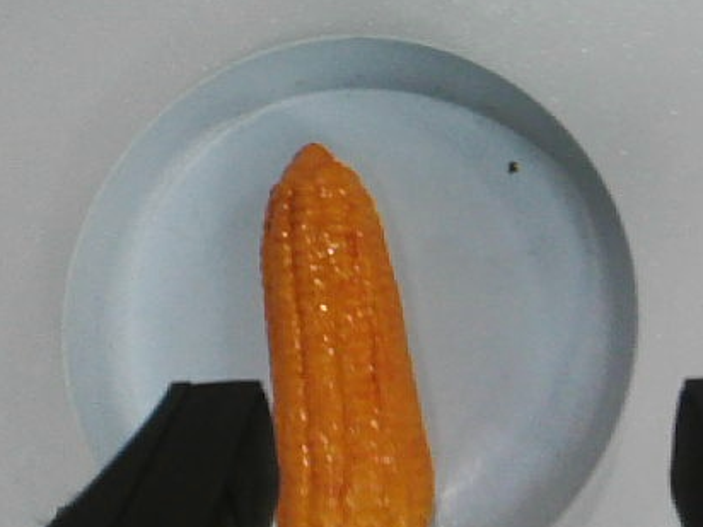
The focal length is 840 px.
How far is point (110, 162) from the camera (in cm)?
29.8
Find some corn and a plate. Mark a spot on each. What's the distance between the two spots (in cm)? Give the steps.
Corn: at (354, 507), depth: about 23.5 cm
Plate: at (505, 239), depth: about 28.4 cm
Difference in the image plane: about 8.6 cm
Depth difference = 28.4 - 23.5 = 4.9 cm
Straight-line distance = sqrt(difference in the image plane^2 + depth difference^2) = sqrt(8.6^2 + 4.9^2) = 9.9 cm
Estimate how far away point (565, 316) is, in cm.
28.0
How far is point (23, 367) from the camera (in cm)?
29.2
